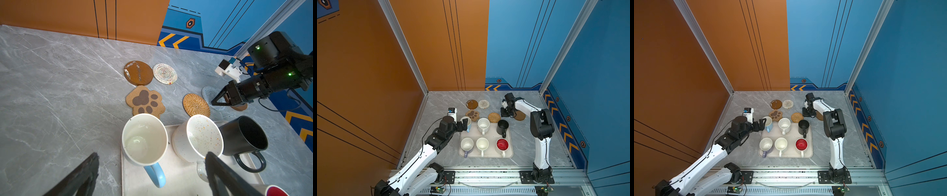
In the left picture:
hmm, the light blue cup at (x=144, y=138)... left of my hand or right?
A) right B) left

B

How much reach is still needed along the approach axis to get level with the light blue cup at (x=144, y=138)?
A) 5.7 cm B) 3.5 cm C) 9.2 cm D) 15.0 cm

D

